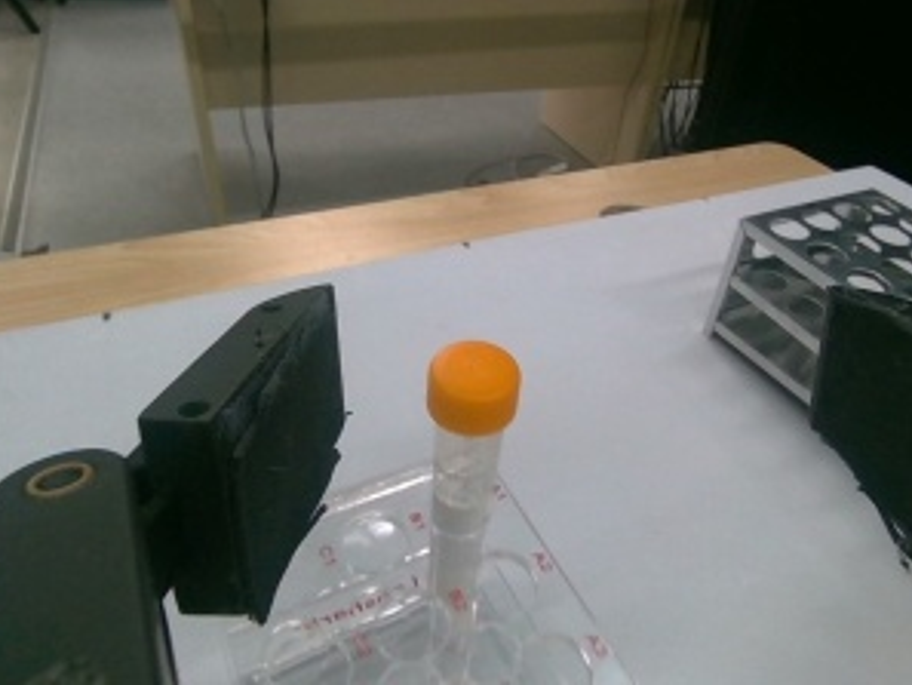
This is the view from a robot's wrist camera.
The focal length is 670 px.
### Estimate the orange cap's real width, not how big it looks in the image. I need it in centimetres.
2 cm

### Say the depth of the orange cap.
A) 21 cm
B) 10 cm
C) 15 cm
C) 15 cm

